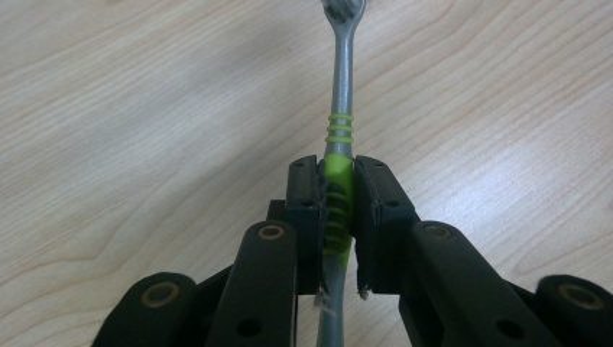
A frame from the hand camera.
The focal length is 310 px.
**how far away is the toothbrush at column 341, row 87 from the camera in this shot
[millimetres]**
101 millimeters

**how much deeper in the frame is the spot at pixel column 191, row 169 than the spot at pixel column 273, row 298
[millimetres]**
99 millimeters

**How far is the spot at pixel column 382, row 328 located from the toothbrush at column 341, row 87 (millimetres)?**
118 millimeters

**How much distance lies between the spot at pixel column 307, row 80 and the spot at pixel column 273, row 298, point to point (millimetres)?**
123 millimeters

